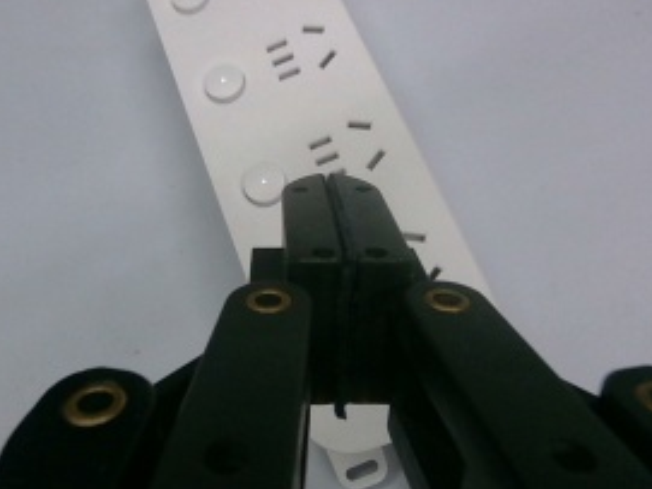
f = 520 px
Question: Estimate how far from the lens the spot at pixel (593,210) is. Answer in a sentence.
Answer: The depth of the spot at pixel (593,210) is 0.205 meters.

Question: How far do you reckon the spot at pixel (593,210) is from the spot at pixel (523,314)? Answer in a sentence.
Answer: The distance separating the spot at pixel (593,210) and the spot at pixel (523,314) is roughly 0.049 meters.

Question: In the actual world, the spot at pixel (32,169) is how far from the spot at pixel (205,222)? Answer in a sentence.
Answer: The distance separating the spot at pixel (32,169) and the spot at pixel (205,222) is roughly 0.088 meters.

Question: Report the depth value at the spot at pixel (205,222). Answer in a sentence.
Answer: The z-distance from the camera to the spot at pixel (205,222) is 0.212 meters.

